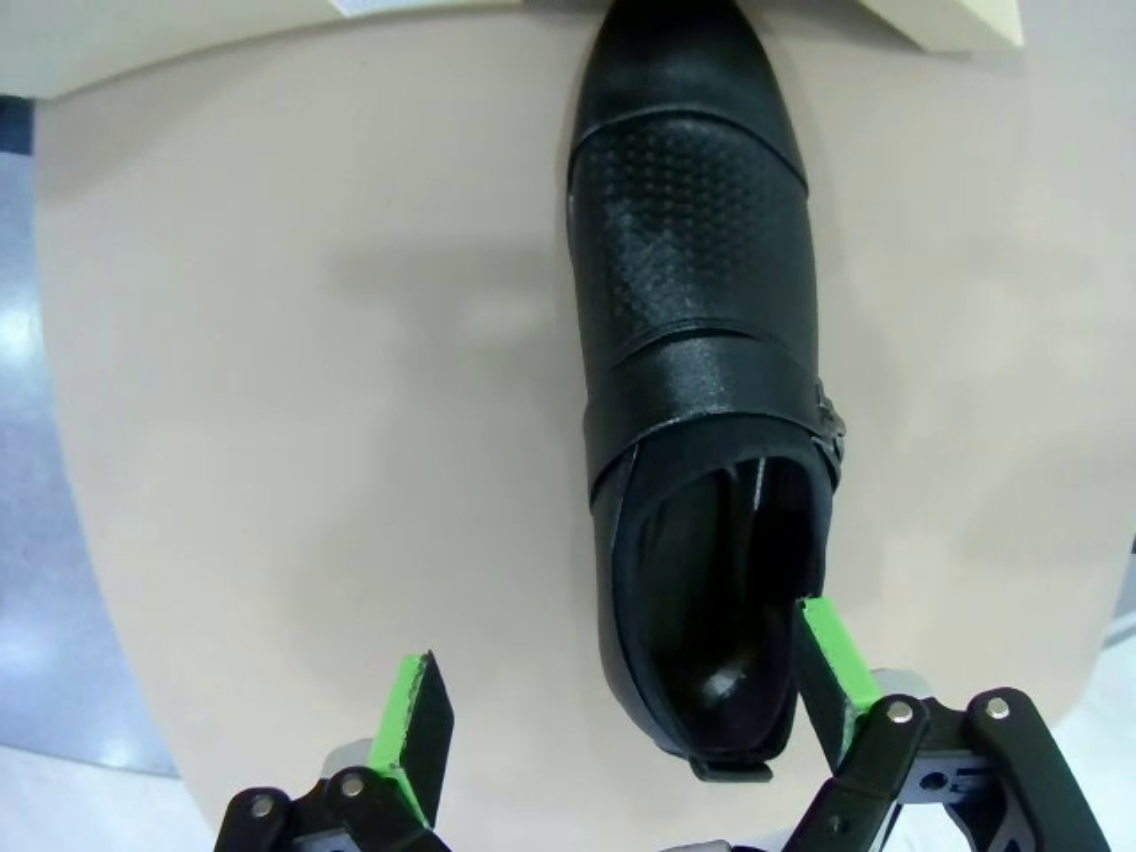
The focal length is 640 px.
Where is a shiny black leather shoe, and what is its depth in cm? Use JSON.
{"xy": [712, 425], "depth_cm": 15.8}
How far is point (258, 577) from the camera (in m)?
0.250
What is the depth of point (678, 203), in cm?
17.9
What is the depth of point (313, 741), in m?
0.279
